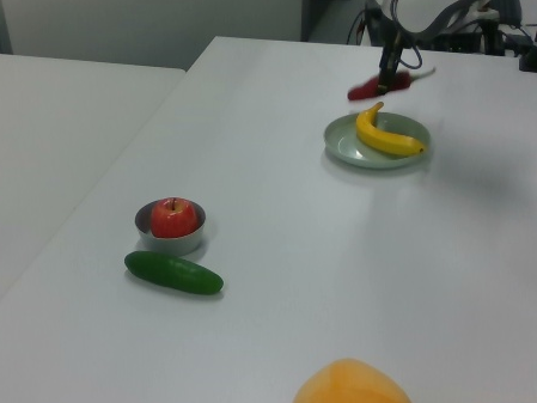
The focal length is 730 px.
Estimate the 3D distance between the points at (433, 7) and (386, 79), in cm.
28.3
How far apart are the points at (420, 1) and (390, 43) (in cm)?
21.7
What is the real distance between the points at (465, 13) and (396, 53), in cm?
19.7
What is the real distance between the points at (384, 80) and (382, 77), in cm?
1.9
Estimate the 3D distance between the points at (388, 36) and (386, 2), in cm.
6.7
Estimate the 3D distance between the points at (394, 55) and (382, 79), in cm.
5.4
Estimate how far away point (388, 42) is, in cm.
135.8
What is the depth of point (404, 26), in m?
1.185
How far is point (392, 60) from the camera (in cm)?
136.8
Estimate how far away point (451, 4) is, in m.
1.110
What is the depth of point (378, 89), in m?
1.456
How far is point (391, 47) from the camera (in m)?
1.360
